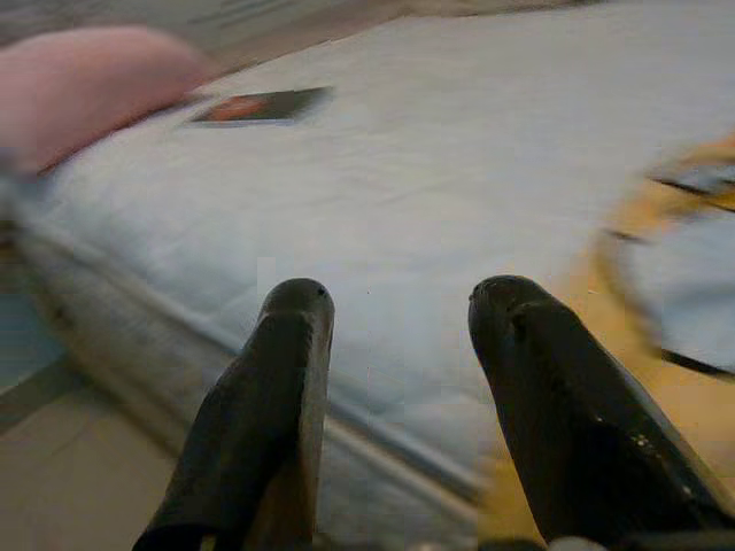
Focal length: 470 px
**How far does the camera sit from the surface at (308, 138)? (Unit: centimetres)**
58.1

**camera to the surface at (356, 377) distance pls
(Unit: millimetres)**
311

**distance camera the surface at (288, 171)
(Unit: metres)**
0.509

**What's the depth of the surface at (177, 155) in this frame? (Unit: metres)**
0.594

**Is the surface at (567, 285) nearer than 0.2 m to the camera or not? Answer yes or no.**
no

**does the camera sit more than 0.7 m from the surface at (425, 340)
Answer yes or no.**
no

